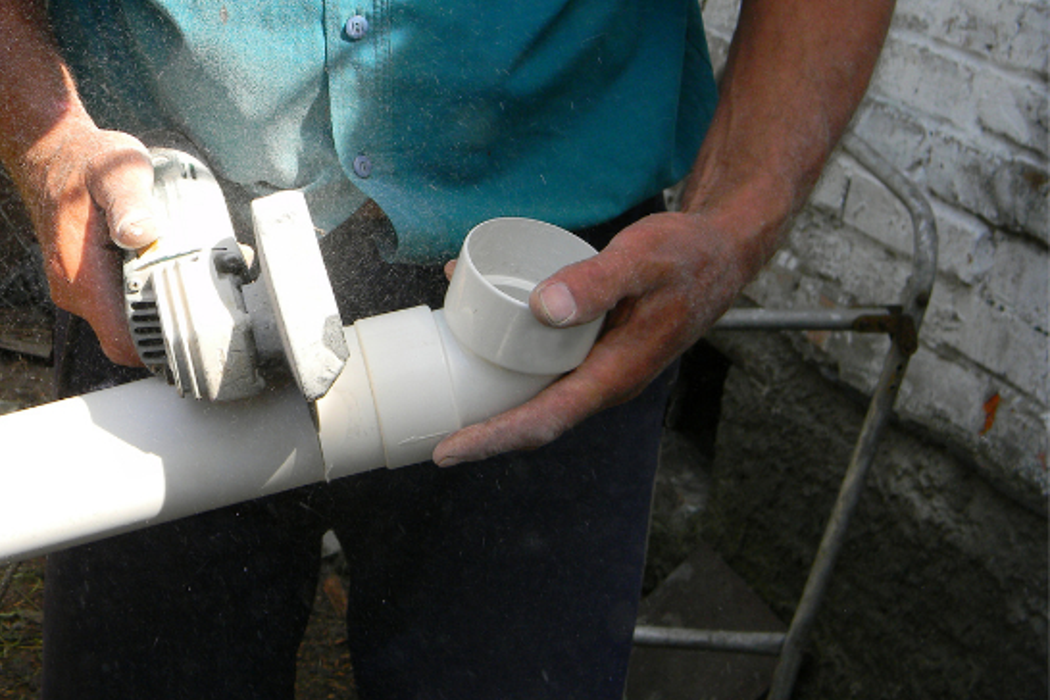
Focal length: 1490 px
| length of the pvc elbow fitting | 0.200 meters |
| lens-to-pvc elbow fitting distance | 0.879 meters |
